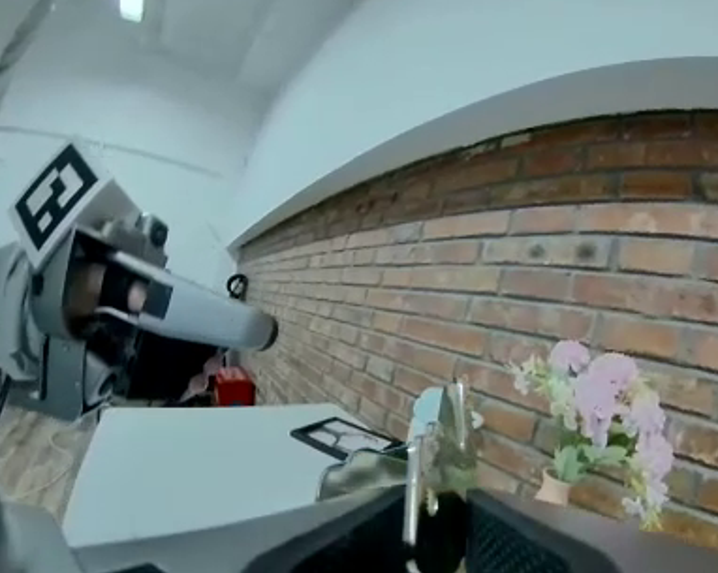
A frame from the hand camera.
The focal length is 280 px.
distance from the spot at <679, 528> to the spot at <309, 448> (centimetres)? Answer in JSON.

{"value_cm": 64.3}

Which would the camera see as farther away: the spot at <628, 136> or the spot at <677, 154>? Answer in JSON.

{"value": "spot at <628, 136>"}

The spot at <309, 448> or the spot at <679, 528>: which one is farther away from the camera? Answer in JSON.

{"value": "spot at <309, 448>"}

